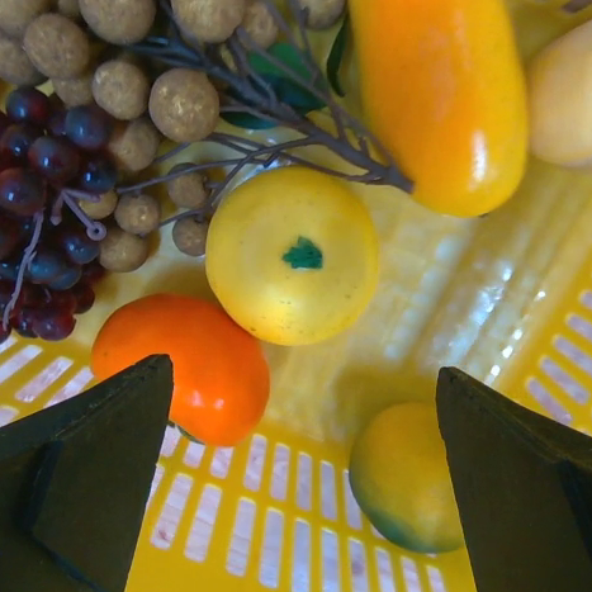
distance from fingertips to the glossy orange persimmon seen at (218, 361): 0.078 meters
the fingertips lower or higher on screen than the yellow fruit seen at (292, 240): lower
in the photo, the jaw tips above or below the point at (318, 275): below
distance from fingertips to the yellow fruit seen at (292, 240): 0.065 meters
